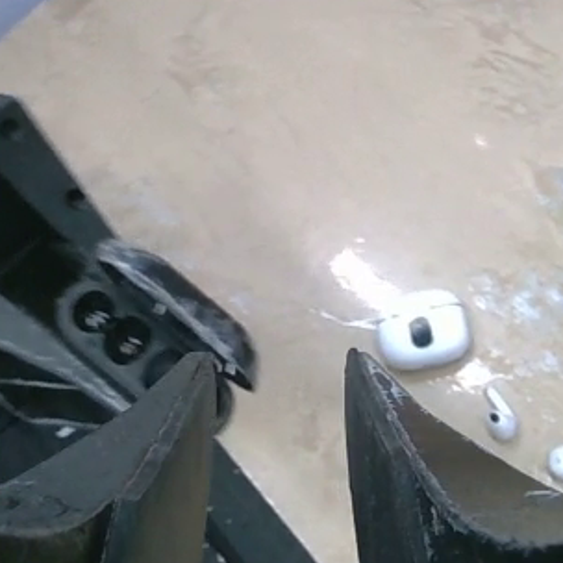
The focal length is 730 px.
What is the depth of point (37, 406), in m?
0.265
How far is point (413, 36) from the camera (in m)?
0.544
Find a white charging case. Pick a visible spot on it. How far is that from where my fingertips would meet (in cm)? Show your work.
Where the fingertips would meet: pixel (276, 367), depth ≈ 14.9 cm
White charging case: pixel (423, 332), depth ≈ 42.0 cm
Ahead = object depth − fingertip depth = 42.0 − 14.9 = 27.1 cm
Right of the fingertips ≈ 8.2 cm
Down from the fingertips ≈ 1.2 cm
Distance = √(ahead² + right² + down²) = √(27.1² + 8.2² + 1.2²) = 28.3 cm
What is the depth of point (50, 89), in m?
0.643
